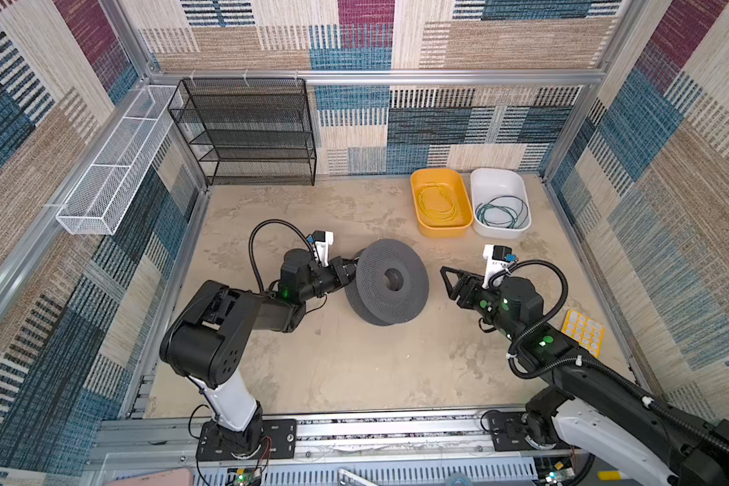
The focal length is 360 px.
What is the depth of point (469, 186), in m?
1.14
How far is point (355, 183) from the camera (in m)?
1.23
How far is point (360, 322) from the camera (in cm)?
84.3
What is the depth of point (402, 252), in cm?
89.6
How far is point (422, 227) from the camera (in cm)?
102.3
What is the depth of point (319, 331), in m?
0.89
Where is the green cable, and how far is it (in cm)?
(502, 211), 113.1 cm
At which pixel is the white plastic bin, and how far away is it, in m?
(501, 198), 1.141 m
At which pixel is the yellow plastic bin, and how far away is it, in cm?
(441, 203), 115.0 cm
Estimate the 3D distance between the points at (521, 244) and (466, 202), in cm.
20.1
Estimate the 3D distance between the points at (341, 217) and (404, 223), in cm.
19.7
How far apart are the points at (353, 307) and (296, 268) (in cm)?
19.8
